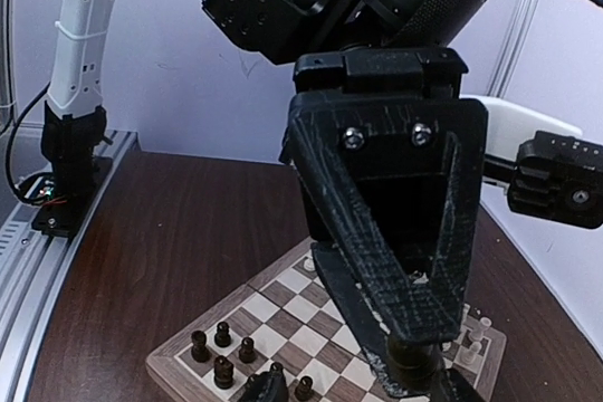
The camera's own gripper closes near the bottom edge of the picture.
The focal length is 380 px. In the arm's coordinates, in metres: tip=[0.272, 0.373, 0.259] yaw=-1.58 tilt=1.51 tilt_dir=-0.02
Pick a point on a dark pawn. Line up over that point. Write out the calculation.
Dark pawn: pixel (200, 352)
Going straight down, the gripper lands at: (359, 389)
Error right in the picture ≈ -0.088 m
Error up in the picture ≈ 0.136 m
Picture right, in the arm's axes = (cos(yaw), sin(yaw)) = (cos(-1.58), sin(-1.58)) = (-0.009, -1.000)
Picture up, in the arm's axes = (-sin(yaw), cos(yaw)) = (1.000, -0.009)
Move = error right × picture right + error up × picture up = -0.088 × (-0.009, -1.000) + 0.136 × (1.000, -0.009) = (0.137, 0.087) m
Goal = tip + move = (0.272, 0.373) + (0.137, 0.087) = (0.409, 0.460) m
Distance to move = √(0.137² + 0.087²) = 0.162 m
Lined up before moving (within 0.02 m)? 0.162 ≥ 0.02, so no
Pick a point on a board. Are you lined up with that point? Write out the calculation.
Board: pixel (285, 309)
Going straight down, the gripper lands at: (359, 389)
Error right in the picture ≈ -0.022 m
Error up in the picture ≈ 0.219 m
Picture right, in the arm's axes = (cos(yaw), sin(yaw)) = (cos(-1.58), sin(-1.58)) = (-0.009, -1.000)
Picture up, in the arm's axes = (-sin(yaw), cos(yaw)) = (1.000, -0.009)
Move = error right × picture right + error up × picture up = -0.022 × (-0.009, -1.000) + 0.219 × (1.000, -0.009) = (0.219, 0.020) m
Goal = tip + move = (0.272, 0.373) + (0.219, 0.020) = (0.491, 0.393) m
Distance to move = √(0.219² + 0.020²) = 0.220 m
Lined up (within 0.02 m)? 0.220 ≥ 0.02, so no
